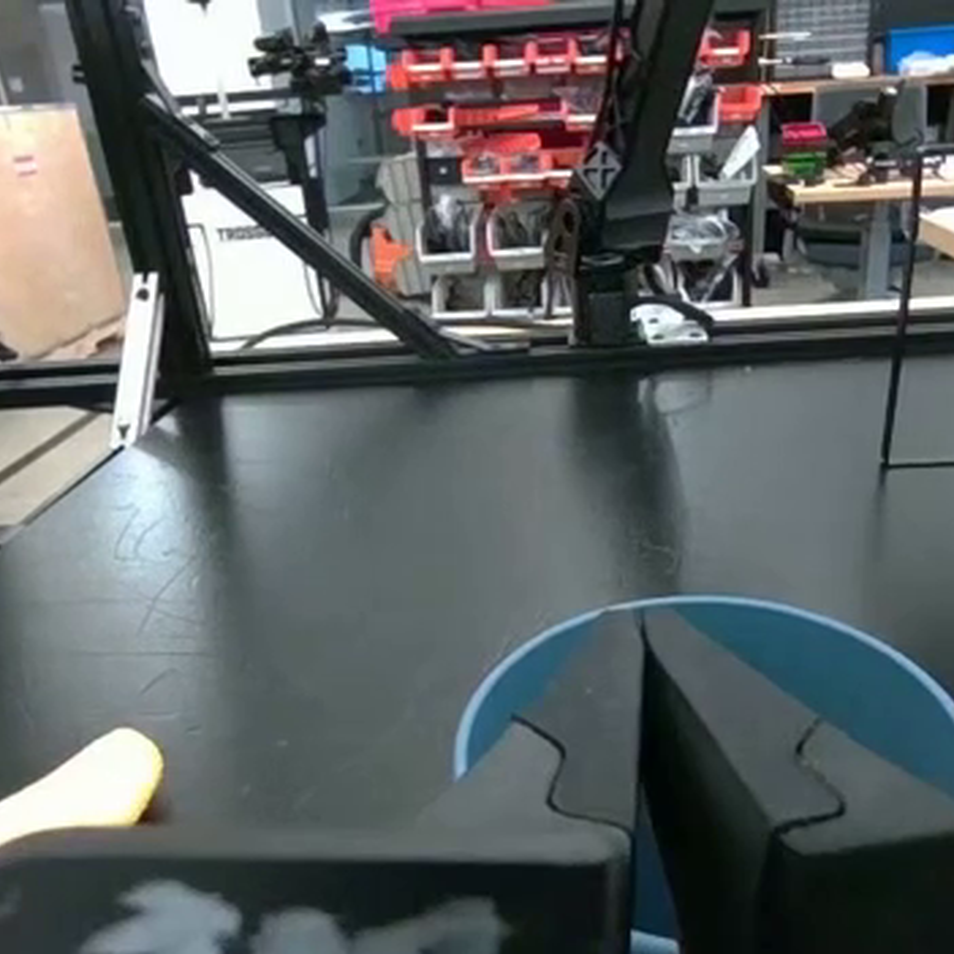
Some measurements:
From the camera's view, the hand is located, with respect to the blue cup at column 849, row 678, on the left.
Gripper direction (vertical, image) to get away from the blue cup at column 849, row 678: up.
